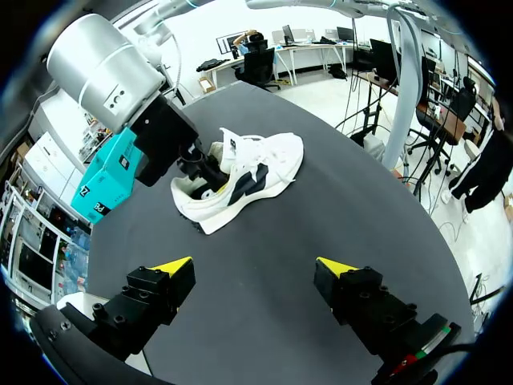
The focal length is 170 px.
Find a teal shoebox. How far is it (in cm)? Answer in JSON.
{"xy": [120, 164], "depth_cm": 48.3}
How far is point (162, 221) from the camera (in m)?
0.376
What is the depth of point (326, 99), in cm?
199.1
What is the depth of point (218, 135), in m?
0.536
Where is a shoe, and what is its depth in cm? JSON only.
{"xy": [260, 164], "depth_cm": 30.6}
